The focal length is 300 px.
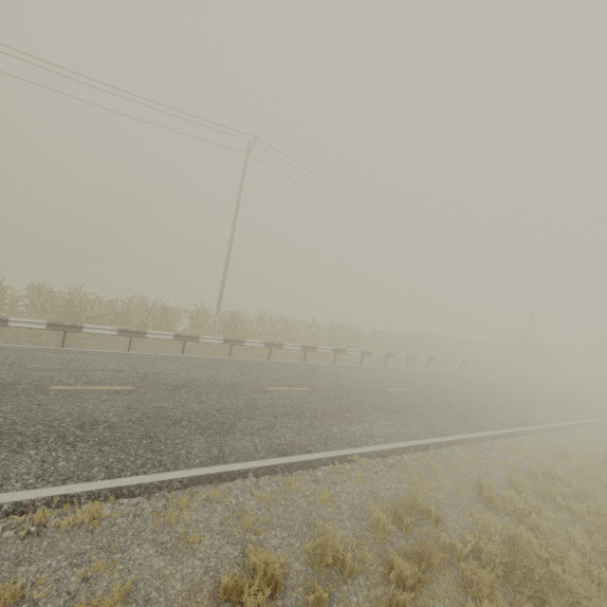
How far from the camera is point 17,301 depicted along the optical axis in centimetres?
1377

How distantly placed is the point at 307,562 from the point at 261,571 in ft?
3.36

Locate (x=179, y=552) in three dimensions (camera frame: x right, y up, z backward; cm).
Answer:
(-176, -354, -432)

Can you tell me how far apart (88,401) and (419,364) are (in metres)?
20.1

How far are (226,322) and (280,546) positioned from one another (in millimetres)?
12549

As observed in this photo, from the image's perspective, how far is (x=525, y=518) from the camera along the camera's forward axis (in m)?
6.41

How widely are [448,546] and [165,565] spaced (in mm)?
4689

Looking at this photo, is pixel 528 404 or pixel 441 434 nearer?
pixel 441 434

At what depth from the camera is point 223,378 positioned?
413 inches

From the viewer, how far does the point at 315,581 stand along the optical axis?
410 cm

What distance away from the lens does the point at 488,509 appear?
6875 millimetres

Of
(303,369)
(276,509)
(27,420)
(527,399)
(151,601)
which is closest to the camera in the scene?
(151,601)

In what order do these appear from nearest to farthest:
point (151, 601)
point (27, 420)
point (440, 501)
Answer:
point (151, 601) → point (27, 420) → point (440, 501)

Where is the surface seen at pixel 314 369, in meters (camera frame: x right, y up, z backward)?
(0.51, -3.11, -14.33)

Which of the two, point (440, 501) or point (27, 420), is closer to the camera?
point (27, 420)

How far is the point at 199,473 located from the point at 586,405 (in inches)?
987

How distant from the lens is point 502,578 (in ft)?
15.3

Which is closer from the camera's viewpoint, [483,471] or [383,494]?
[383,494]

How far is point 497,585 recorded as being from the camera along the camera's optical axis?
15.8ft

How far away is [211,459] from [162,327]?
1066 cm

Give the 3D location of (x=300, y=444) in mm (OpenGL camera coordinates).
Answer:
(-82, -3491, -7523)

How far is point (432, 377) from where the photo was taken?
1823cm

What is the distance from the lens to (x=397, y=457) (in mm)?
8234
